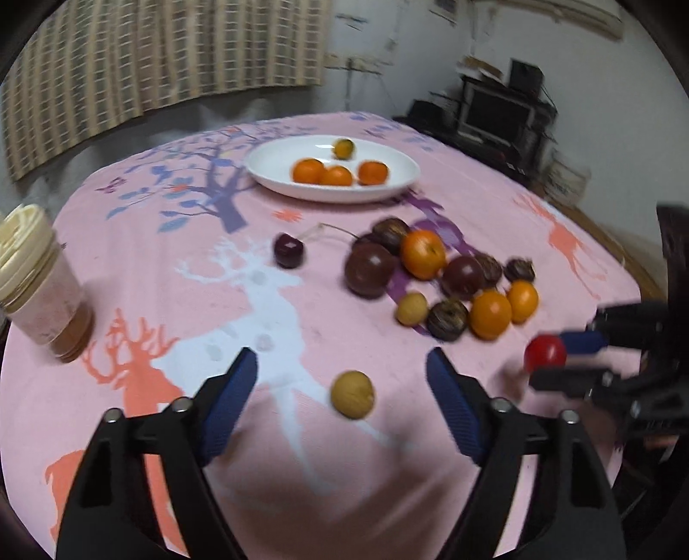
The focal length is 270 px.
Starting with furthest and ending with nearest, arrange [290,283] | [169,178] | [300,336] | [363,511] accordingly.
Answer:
[169,178] > [290,283] > [300,336] > [363,511]

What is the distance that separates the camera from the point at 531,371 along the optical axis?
121 mm

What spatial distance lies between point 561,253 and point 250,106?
3.833ft

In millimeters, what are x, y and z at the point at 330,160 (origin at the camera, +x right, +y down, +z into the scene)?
(-18, -203, 407)

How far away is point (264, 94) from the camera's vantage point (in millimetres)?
885

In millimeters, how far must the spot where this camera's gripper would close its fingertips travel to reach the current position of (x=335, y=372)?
36

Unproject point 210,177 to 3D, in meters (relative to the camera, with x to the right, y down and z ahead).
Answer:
(-0.198, -0.162, 0.345)

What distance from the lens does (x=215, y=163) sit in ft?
1.267

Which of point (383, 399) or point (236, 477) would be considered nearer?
point (236, 477)

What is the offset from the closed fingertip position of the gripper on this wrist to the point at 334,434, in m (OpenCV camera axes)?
(-0.003, 0.050, 0.001)

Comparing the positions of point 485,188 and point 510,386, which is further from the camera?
point 485,188

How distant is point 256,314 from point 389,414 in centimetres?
11.4

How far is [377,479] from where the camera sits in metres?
0.113

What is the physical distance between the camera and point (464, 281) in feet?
0.644

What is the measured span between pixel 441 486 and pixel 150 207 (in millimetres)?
418

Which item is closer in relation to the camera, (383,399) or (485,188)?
(383,399)

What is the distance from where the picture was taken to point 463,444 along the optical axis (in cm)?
7.3

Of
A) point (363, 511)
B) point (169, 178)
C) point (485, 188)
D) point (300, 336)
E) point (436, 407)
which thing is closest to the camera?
point (363, 511)

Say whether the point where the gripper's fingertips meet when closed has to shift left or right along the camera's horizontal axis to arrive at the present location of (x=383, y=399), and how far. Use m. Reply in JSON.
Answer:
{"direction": "right", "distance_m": 0.026}

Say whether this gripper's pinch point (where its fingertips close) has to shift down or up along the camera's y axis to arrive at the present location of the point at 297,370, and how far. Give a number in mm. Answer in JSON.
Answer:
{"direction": "down", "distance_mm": 20}

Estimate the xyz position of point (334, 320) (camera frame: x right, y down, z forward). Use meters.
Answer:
(-0.004, 0.026, 0.189)

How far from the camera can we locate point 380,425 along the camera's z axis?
137 mm

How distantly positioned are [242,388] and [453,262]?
7.12 inches

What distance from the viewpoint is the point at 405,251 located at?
21.9 centimetres

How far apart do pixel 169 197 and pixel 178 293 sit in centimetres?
20.2

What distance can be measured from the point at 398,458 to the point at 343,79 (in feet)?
4.584

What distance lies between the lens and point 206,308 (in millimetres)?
184
